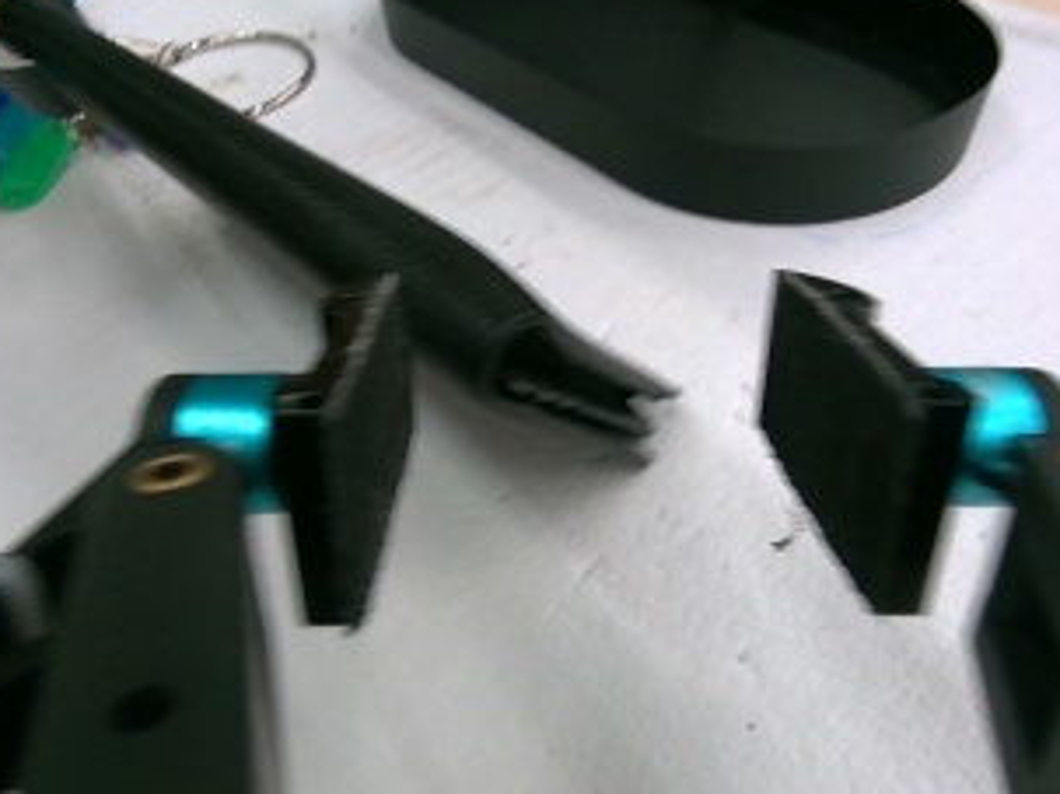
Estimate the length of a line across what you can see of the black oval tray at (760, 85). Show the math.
True size ~ 20.0 cm
Edges: (463, 89), (984, 89)
Size in the image = 984 - 463 = 521 px
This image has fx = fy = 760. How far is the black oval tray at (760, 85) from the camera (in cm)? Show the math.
Distance = focal length * true size / size in the image = 760 * 20.0 / 521 = 29.2 cm
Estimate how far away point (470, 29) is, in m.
0.37
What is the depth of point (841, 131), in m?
0.29
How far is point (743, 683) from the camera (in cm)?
15.5
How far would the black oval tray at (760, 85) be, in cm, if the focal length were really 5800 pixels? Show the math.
Distance = focal length * true size / size in the image = 5800 * 20.0 / 521 = 222.6 cm
